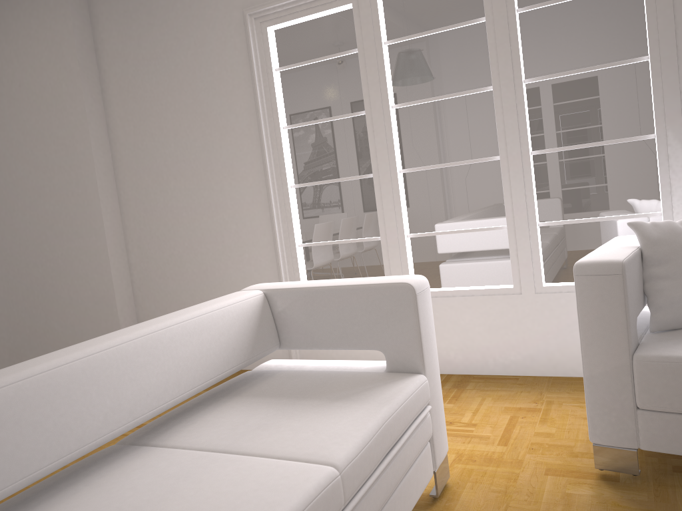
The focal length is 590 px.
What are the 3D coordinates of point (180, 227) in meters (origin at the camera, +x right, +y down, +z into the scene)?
(-1.22, -0.12, 4.49)

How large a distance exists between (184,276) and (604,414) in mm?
3215

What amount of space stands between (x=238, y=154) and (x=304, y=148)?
51 cm

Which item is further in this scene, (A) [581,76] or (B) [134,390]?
(A) [581,76]

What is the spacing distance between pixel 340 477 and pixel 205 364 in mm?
711

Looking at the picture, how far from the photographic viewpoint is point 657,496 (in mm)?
2093

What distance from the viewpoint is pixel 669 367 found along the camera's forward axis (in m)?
2.06

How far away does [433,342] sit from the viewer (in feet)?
7.51

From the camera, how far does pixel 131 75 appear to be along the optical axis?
4513mm

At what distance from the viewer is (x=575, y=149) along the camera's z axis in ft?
10.7

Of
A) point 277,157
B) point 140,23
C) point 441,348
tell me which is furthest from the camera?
point 140,23

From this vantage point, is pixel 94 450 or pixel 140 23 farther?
pixel 140 23

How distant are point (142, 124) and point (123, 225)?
0.84 meters

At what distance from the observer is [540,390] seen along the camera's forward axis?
3.23m

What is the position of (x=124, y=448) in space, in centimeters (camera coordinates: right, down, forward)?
(-66, 62, 179)

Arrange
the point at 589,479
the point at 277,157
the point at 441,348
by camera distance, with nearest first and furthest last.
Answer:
the point at 589,479 < the point at 441,348 < the point at 277,157

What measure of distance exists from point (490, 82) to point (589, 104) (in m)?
0.55

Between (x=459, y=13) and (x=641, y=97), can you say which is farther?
(x=459, y=13)

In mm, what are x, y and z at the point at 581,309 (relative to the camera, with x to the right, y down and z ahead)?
(904, 249, 2224)

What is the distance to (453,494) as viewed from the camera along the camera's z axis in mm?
2278

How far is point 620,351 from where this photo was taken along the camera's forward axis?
7.09ft

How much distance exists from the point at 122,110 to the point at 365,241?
7.35ft

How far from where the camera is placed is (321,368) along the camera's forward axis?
2423mm
